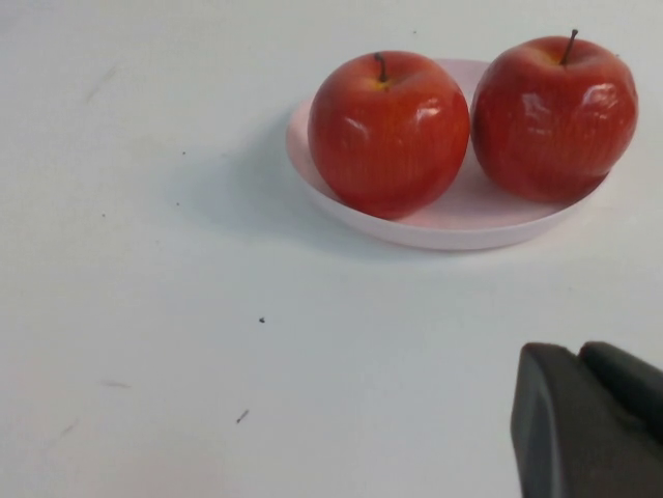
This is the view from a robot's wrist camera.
camera distance the spot at pixel [252, 238] minus the spot at pixel [16, 440]:
0.08 m
the spot at pixel [655, 282] distance from viewpoint:
0.29 m
measured depth of the spot at pixel [33, 254]:
0.33 m
depth to the spot at pixel [655, 180]:
0.34 m
estimated depth of the spot at pixel [456, 302]:
0.29 m
